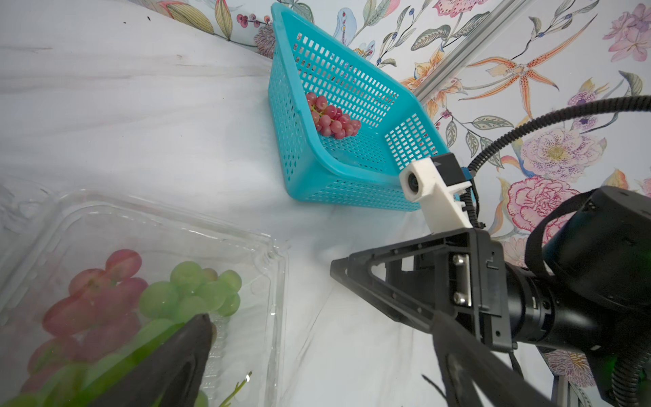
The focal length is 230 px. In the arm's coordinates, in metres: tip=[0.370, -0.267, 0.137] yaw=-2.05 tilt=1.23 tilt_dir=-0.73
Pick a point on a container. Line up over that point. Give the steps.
Container: pixel (91, 224)
Spot straight below the gripper: (230, 359)
Error right in the image ≈ -0.119 m
Error up in the image ≈ 0.070 m
Image right, in the arm's axes = (cos(yaw), sin(yaw)) = (cos(-2.05), sin(-2.05)) = (-0.461, -0.887)
Image up, in the arm's axes = (-sin(yaw), cos(yaw)) = (0.887, -0.461)
Move = error right × image right + error up × image up = -0.119 × (-0.461, -0.887) + 0.070 × (0.887, -0.461) = (0.117, 0.073) m
Target = tip + move = (0.370, -0.267) + (0.117, 0.073) = (0.487, -0.194) m
Distance to move = √(0.117² + 0.073²) = 0.138 m
Lined up already (within 0.02 m)? 0.138 ≥ 0.02, so no
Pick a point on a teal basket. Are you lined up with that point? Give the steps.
Teal basket: pixel (347, 171)
Spot straight below the gripper: (230, 359)
Error right in the image ≈ 0.037 m
Error up in the image ≈ 0.121 m
Image right, in the arm's axes = (cos(yaw), sin(yaw)) = (cos(-2.05), sin(-2.05)) = (-0.461, -0.887)
Image up, in the arm's axes = (-sin(yaw), cos(yaw)) = (0.887, -0.461)
Move = error right × image right + error up × image up = 0.037 × (-0.461, -0.887) + 0.121 × (0.887, -0.461) = (0.090, -0.089) m
Target = tip + move = (0.370, -0.267) + (0.090, -0.089) = (0.460, -0.356) m
Distance to move = √(0.090² + (-0.089)²) = 0.127 m
Lined up (within 0.02 m)? 0.127 ≥ 0.02, so no
